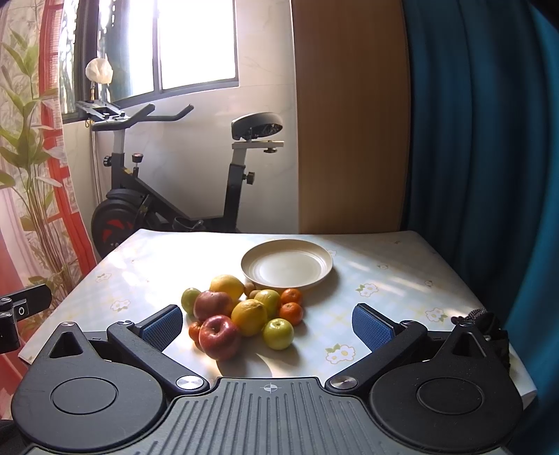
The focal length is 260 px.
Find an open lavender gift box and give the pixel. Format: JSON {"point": null}
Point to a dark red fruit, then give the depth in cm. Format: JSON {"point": [211, 305], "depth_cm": 39}
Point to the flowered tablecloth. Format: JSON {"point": [384, 280]}
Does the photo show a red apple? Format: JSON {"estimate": true}
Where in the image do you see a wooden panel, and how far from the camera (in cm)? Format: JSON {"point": [349, 123], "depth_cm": 60}
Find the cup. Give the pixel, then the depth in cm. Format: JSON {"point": null, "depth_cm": null}
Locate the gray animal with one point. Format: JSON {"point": null}
